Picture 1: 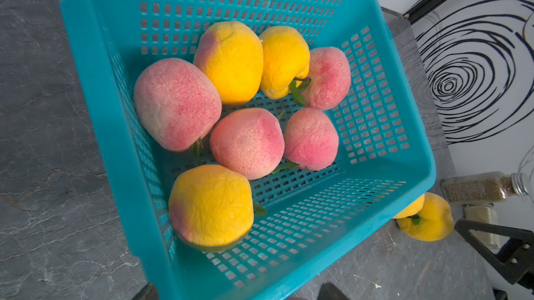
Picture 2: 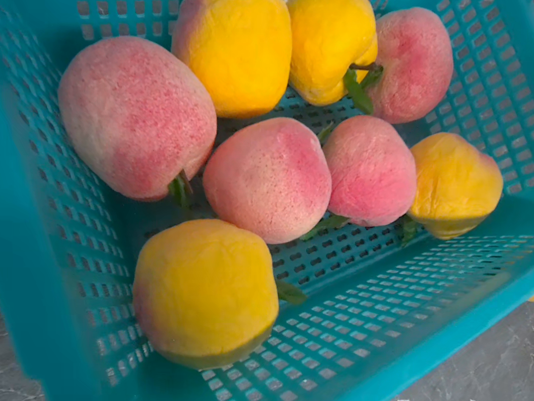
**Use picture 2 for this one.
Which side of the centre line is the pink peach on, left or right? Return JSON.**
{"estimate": "left"}

